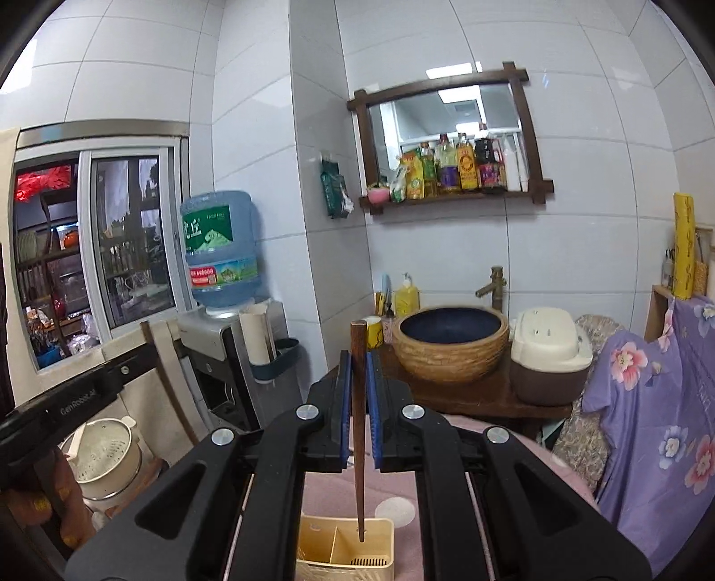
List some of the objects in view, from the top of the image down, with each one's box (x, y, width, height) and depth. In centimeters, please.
wood framed mirror: [347, 62, 207, 143]; 100.3 cm
blue water bottle: [180, 190, 81, 124]; 78.2 cm
brass faucet: [475, 265, 32, 47]; 89.3 cm
yellow soap bottle: [394, 273, 26, 43]; 109.6 cm
gray water dispenser: [178, 301, 125, 130]; 81.1 cm
white and brown container: [510, 307, 83, 99]; 49.7 cm

